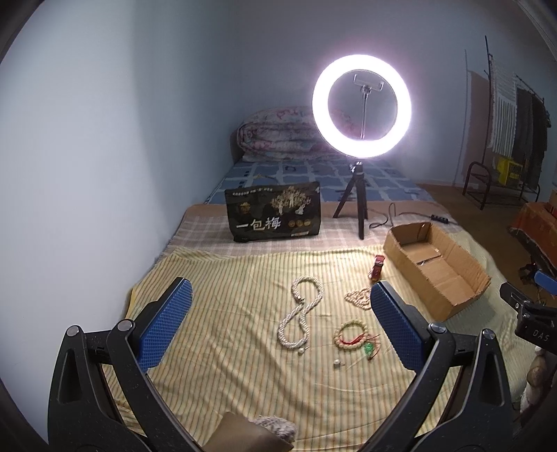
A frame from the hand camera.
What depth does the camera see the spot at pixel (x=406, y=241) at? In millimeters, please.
498 millimeters.
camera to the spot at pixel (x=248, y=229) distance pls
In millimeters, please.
542 millimeters.
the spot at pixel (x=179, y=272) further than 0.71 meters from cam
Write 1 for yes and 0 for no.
0
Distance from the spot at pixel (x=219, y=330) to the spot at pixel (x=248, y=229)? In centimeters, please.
27.2 centimeters.
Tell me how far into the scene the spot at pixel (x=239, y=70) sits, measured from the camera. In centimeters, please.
128.7 centimeters.
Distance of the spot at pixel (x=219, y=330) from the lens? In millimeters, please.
330 millimeters.
